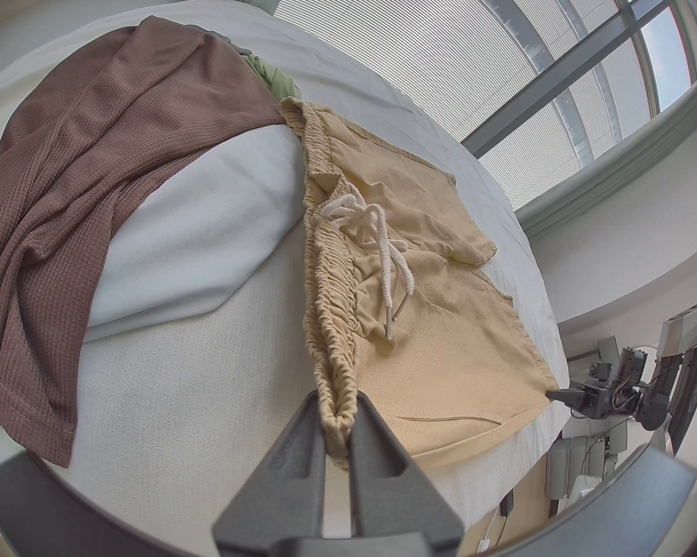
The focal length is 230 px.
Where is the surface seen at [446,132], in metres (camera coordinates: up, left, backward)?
(0.750, -0.518, -0.991)

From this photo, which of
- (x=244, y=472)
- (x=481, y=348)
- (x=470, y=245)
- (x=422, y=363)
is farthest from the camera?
(x=470, y=245)

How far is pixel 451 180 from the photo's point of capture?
492mm

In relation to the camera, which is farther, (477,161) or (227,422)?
(477,161)

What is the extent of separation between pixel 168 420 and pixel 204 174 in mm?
156

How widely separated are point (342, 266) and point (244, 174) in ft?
0.347

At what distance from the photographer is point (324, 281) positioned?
111mm

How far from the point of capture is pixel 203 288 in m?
0.124

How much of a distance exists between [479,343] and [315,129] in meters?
0.340

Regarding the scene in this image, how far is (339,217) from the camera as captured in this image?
149 millimetres

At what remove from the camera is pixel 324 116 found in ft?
0.693

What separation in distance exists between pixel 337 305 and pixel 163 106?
0.203 meters

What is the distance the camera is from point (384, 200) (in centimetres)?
24.4

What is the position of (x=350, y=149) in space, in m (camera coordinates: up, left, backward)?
(0.136, -0.004, -0.217)

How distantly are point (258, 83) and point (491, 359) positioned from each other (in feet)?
1.574

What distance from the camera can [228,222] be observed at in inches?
5.57

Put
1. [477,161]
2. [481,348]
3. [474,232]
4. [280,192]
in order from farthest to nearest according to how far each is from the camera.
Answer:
1. [477,161]
2. [474,232]
3. [481,348]
4. [280,192]

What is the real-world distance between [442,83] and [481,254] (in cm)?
116.8

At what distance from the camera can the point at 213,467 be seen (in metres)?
0.094

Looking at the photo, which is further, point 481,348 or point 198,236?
point 481,348

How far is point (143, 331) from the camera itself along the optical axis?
10.2 centimetres

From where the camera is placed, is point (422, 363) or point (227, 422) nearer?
point (227, 422)

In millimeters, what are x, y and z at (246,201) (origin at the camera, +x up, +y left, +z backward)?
(57, 75, -151)
